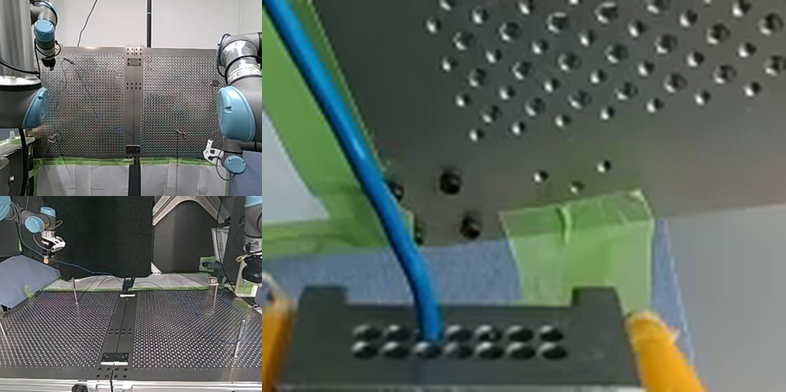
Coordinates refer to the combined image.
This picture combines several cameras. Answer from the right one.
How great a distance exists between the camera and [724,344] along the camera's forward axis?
704 millimetres

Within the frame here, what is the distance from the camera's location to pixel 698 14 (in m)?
0.40

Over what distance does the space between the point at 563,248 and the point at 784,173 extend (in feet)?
0.36

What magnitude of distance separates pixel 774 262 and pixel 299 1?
0.40 m

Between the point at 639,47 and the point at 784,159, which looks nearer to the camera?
the point at 639,47

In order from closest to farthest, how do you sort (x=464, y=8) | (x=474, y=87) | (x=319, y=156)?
(x=464, y=8) → (x=474, y=87) → (x=319, y=156)

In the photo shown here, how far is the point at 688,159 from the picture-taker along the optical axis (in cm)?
45.2

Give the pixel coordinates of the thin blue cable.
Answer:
(289, 41)

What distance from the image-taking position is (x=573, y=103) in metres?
0.44

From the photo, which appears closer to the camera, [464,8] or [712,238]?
[464,8]

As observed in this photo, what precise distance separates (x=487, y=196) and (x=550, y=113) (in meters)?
0.06

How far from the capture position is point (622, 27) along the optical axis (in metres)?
0.41

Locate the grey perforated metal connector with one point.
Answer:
[461, 387]

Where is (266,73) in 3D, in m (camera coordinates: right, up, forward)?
(-0.115, 0.054, 0.435)

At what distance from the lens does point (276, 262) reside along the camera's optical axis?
0.62 metres

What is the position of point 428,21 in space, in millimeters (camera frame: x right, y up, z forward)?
(-40, 73, 411)

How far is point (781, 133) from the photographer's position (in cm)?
43.8

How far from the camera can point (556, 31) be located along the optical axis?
0.41 metres

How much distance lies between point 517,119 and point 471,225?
71 millimetres
